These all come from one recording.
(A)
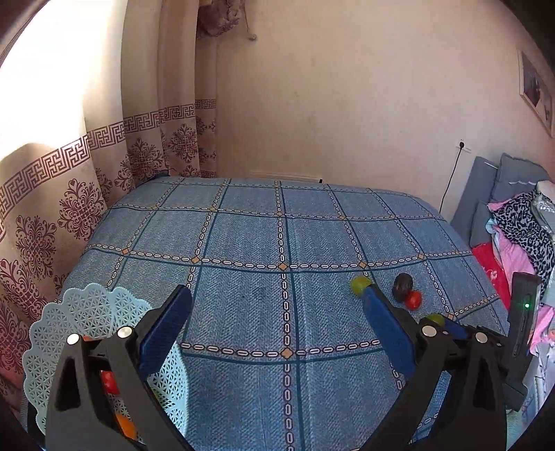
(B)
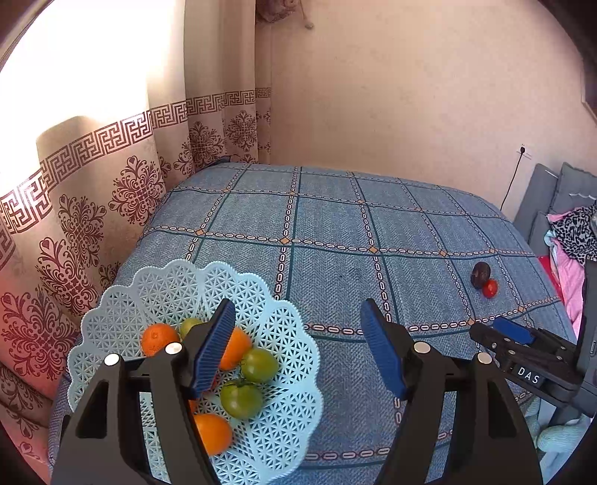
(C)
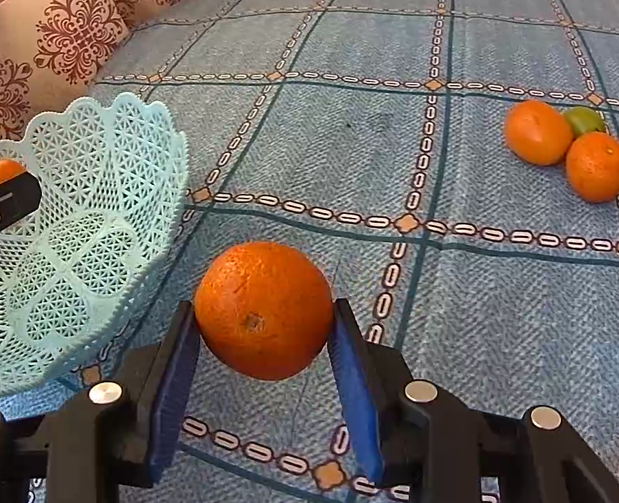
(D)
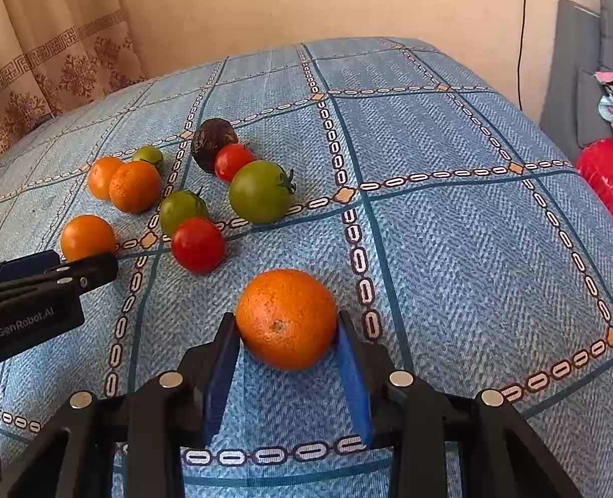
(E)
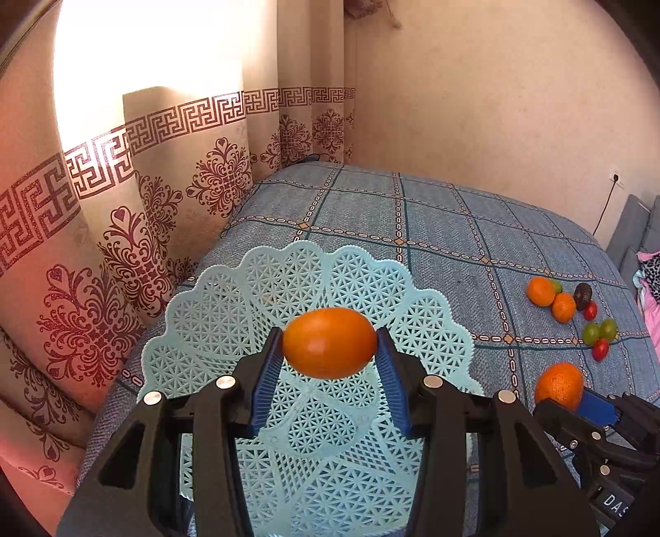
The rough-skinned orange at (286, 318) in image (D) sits 105 mm from the camera.
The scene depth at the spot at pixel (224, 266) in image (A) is 291 mm.
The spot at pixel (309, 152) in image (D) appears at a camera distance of 214 mm.
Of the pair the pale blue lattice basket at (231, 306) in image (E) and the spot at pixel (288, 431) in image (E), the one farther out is the pale blue lattice basket at (231, 306) in image (E).
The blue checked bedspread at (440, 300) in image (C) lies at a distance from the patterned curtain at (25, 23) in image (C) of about 518 mm.
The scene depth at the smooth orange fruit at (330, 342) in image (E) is 103 mm.
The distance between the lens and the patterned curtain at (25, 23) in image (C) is 367 mm.
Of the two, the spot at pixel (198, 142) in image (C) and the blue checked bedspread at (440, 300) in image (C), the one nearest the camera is the blue checked bedspread at (440, 300) in image (C).
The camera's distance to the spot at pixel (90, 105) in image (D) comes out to 437 mm.
